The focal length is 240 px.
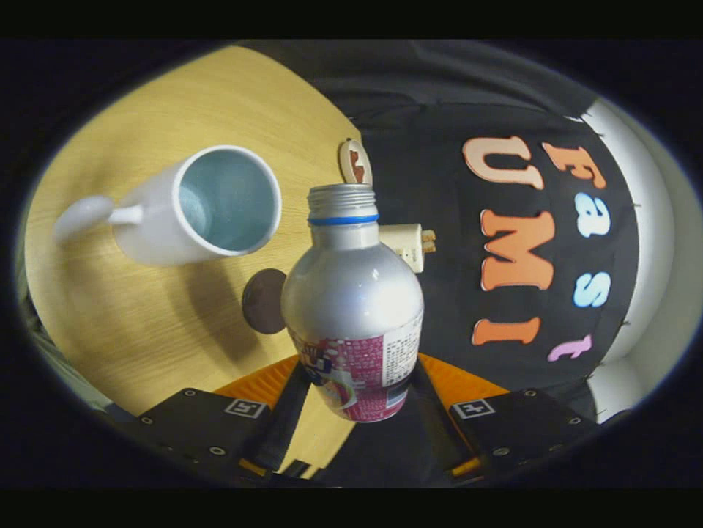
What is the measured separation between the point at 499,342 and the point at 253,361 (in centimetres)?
86.3

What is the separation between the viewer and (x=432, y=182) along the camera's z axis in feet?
2.73

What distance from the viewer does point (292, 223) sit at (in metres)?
0.39

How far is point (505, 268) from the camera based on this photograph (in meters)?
0.74

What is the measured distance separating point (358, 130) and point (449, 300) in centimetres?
92.7

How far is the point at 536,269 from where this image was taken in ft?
2.25

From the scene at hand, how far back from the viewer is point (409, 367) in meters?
0.12

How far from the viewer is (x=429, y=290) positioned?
839 millimetres

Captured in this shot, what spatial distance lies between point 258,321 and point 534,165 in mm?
1106

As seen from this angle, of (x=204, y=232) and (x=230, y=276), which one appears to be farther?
(x=230, y=276)

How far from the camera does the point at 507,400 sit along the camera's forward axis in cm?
6.3

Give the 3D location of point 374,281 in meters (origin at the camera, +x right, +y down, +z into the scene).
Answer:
(0.009, 0.008, 0.095)

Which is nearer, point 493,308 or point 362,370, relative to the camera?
point 362,370

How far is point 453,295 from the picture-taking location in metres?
0.81

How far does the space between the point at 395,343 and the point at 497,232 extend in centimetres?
84.7

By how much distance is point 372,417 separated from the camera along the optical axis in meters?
0.12

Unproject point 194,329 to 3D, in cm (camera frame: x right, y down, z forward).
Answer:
(-15.2, 7.1, 18.2)

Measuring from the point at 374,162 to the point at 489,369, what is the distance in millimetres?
1097

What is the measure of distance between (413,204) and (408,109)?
51.0cm

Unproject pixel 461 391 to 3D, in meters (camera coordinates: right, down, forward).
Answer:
(0.053, 0.070, 0.087)

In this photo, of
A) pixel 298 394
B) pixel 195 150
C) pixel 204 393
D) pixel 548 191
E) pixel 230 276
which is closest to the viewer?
pixel 204 393

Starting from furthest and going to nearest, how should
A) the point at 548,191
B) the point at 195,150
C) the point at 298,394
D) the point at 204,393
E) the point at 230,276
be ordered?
the point at 548,191, the point at 230,276, the point at 195,150, the point at 298,394, the point at 204,393

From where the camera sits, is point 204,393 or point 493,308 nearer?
point 204,393
